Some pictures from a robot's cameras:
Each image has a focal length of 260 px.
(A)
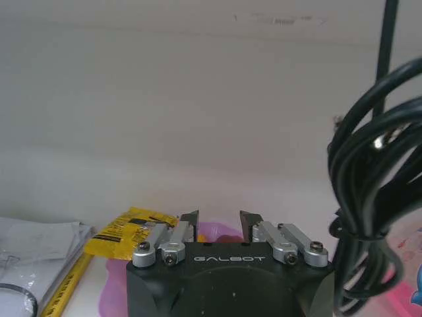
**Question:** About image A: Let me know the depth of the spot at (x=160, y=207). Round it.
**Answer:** Looks like 45 cm.

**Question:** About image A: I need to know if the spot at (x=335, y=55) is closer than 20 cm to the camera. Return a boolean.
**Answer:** False

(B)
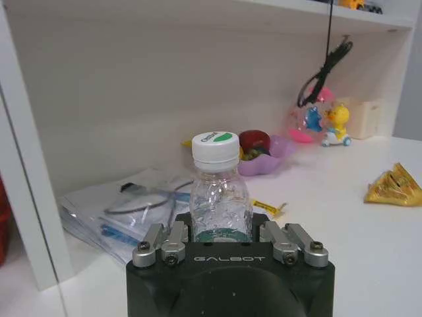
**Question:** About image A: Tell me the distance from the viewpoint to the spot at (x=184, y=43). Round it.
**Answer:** It's roughly 38 cm from the lens.

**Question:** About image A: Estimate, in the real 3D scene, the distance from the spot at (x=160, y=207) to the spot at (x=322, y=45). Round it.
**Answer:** 36 cm

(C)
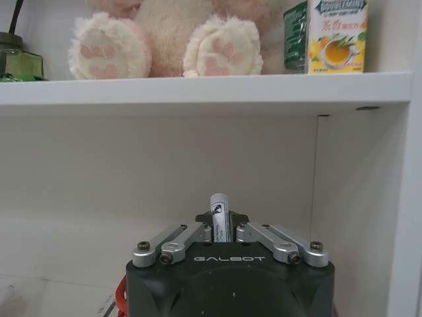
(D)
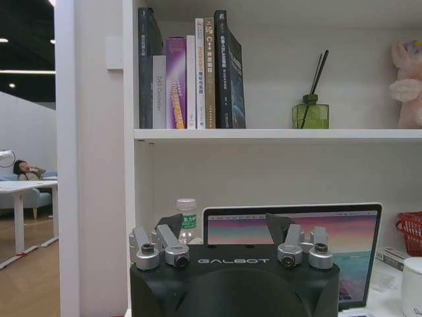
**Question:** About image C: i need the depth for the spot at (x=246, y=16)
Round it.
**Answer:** 28 cm from the camera.

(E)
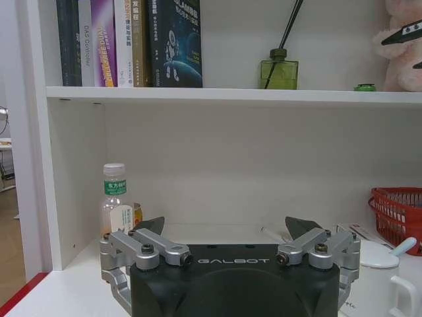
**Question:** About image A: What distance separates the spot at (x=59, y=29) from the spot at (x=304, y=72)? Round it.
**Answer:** 38 cm or so.

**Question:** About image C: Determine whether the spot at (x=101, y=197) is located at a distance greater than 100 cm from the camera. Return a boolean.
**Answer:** False

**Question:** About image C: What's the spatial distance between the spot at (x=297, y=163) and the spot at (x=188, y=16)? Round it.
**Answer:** They're about 23 cm apart.

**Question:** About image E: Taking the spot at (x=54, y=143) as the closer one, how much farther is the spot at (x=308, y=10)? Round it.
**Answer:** 16 cm more distance.

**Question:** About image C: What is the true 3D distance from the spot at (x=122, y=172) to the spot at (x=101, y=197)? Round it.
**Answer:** Somewhere around 6 cm.

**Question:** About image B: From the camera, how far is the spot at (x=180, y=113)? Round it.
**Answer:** About 59 cm.

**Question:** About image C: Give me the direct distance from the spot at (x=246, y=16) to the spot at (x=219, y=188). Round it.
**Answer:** Approximately 23 cm.

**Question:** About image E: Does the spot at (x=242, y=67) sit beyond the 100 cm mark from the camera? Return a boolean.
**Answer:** False

